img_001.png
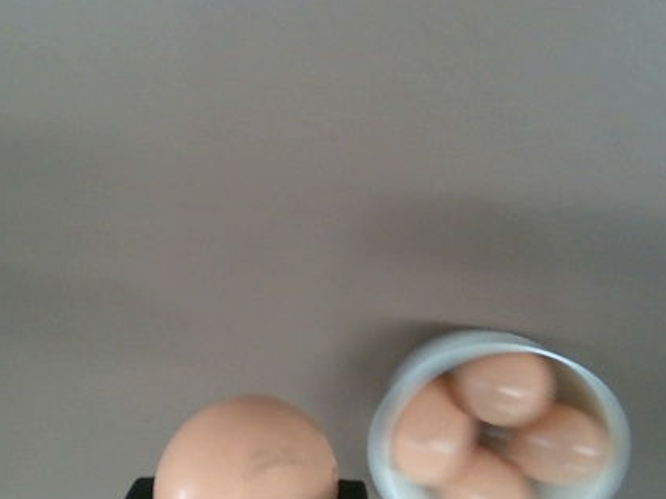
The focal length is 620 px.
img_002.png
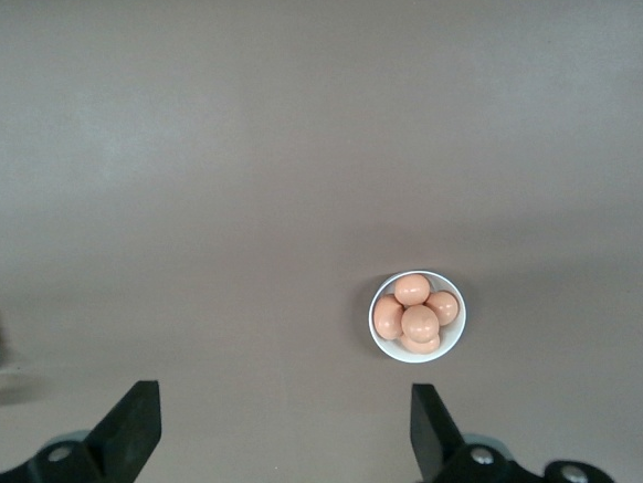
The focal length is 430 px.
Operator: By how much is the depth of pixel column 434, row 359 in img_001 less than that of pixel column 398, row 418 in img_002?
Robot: 0.281 metres
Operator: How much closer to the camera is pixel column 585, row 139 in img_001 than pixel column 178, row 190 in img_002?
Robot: 0.236 metres
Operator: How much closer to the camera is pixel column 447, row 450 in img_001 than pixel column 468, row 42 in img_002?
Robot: 0.215 metres
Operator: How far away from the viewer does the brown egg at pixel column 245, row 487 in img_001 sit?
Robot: Approximately 0.130 metres
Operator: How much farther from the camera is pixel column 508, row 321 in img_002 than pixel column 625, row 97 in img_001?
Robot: 0.273 metres
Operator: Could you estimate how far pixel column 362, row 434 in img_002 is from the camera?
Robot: Approximately 0.602 metres
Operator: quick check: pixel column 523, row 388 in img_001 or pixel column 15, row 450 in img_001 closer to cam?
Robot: Pixel column 523, row 388 in img_001
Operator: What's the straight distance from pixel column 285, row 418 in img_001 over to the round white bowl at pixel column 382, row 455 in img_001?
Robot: Approximately 0.198 metres
